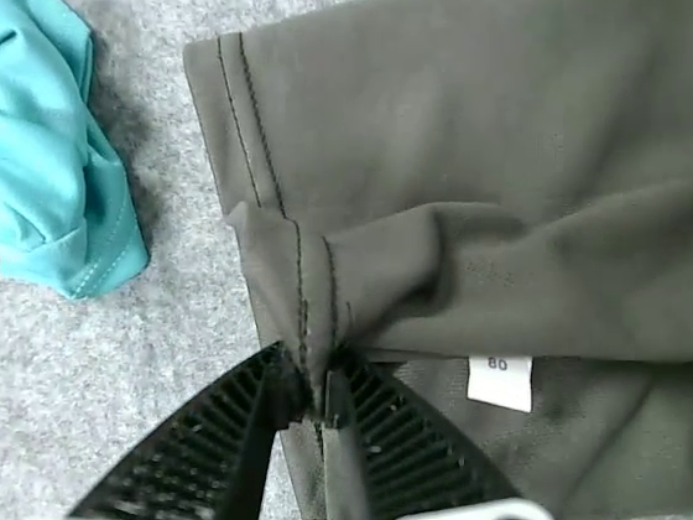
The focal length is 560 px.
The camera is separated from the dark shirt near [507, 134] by 16.2 cm.
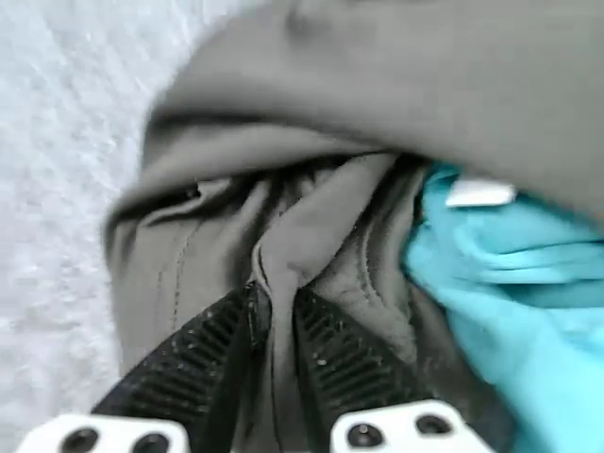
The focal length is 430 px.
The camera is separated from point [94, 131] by 14.3 cm.
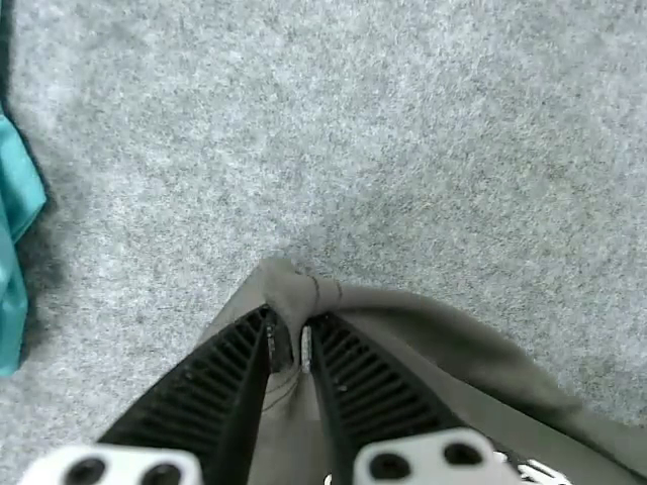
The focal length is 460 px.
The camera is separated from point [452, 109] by 18.8 cm.
